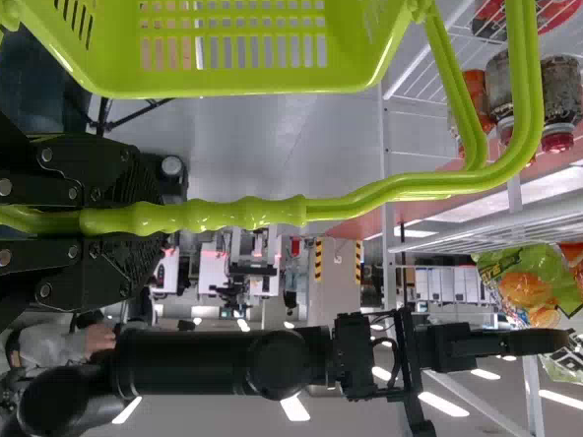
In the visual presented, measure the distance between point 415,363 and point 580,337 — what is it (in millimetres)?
249

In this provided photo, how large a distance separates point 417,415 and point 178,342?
0.291 metres

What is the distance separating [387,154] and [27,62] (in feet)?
3.887

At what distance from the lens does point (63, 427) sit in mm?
434

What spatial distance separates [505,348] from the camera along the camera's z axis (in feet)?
1.412

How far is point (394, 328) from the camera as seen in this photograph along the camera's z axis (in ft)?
1.645

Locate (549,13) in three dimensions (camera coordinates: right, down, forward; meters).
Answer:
(0.360, -0.287, 0.536)

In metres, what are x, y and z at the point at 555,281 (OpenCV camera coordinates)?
(0.361, 0.087, 0.521)

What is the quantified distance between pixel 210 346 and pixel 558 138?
21.54 inches

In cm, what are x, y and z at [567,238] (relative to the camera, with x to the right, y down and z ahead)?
(34.4, 2.5, 47.6)

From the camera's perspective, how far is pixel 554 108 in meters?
0.535

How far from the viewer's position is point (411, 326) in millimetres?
459

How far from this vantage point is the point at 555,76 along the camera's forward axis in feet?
1.767

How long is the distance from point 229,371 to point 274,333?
0.068 metres

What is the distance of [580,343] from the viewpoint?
0.508m

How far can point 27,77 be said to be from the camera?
1.190 m

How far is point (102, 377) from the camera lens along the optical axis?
0.472m

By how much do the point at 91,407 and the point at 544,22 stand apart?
31.12 inches
